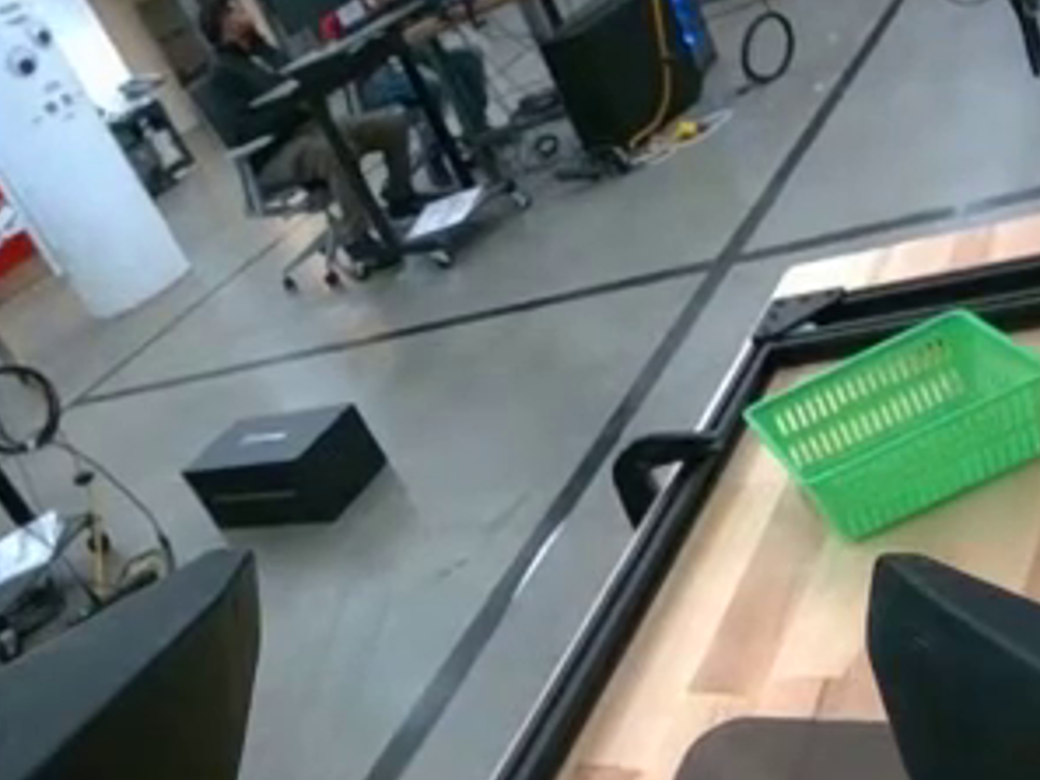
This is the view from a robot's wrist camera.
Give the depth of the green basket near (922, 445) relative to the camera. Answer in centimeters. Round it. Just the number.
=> 61
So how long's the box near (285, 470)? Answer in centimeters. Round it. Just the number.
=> 56
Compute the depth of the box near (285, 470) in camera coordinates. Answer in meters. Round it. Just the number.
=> 2.95
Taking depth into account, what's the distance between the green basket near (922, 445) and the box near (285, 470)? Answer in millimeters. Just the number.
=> 2454
